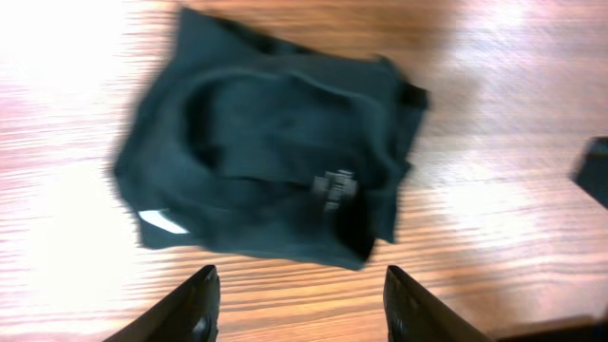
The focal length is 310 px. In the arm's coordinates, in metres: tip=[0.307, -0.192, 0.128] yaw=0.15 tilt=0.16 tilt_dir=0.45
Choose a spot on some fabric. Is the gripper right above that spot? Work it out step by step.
Fabric: at (262, 166)
Spot straight below the gripper: (280, 175)
Offset right in the image ≈ -0.010 m
Offset up in the image ≈ 0.006 m
Image right, in the arm's axes = (cos(yaw), sin(yaw)) = (cos(0.15), sin(0.15)) = (0.989, 0.149)
Image up, in the arm's axes = (-sin(yaw), cos(yaw)) = (-0.149, 0.989)
Move = offset right · image right + offset up · image up = -0.010 · (0.989, 0.149) + 0.006 · (-0.149, 0.989) = (-0.011, 0.004) m
Target = tip + move = (0.307, -0.192) + (-0.011, 0.004) = (0.296, -0.188) m
Length of the move = √((-0.011)² + 0.004²) = 0.012 m
Lined up (within 0.02 m)? 0.012 < 0.02, so yes
